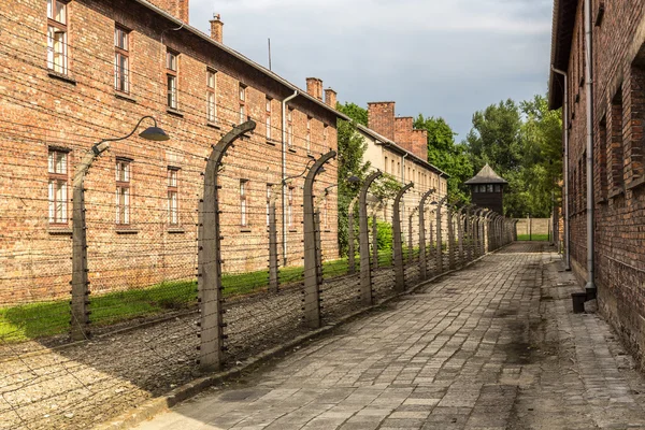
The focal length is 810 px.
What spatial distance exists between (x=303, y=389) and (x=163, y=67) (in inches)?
617

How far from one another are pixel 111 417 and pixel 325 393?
178 centimetres

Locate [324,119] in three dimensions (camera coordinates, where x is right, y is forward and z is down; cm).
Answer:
(7, 3572, -418)

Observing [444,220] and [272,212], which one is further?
[444,220]

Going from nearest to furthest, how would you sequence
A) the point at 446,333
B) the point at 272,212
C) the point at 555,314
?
the point at 446,333 < the point at 555,314 < the point at 272,212

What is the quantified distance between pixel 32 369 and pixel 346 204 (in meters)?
30.3

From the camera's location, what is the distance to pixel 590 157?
46.9 ft

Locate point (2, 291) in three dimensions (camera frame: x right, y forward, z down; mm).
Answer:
(-5570, 14164, 1339)

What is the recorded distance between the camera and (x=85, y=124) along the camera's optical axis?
699 inches

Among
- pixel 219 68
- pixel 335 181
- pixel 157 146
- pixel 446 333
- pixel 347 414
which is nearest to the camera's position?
pixel 347 414

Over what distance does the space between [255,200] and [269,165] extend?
2.09 m

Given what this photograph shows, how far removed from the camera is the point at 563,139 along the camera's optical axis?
30266 mm

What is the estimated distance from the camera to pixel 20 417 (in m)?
6.16

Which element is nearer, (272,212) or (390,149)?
(272,212)

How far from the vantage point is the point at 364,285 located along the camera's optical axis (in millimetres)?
14469

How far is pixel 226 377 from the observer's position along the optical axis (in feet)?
25.1

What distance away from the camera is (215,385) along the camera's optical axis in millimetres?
7414

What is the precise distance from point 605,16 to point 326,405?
7884 millimetres

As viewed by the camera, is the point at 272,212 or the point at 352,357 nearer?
the point at 352,357

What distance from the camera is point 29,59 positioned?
1587 cm

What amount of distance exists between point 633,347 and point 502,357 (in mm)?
1331

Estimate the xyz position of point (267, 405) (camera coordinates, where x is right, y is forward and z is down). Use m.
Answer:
(-0.44, 6.41, 1.50)

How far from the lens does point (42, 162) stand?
1574 cm
